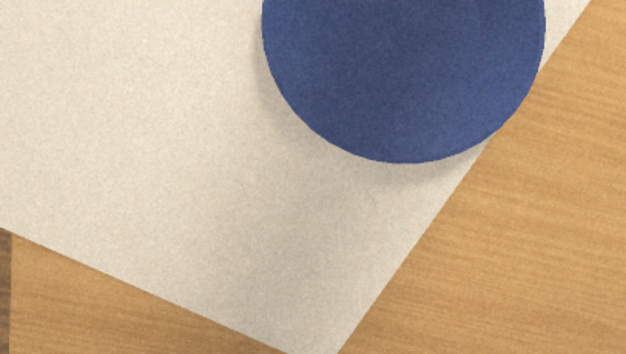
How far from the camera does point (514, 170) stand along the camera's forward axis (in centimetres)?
39.9

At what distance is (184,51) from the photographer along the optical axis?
394 mm

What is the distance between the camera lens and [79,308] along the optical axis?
498 mm

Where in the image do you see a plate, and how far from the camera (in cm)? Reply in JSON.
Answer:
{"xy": [403, 23], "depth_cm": 36.1}

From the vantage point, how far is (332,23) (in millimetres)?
368

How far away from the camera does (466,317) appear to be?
1.498 ft
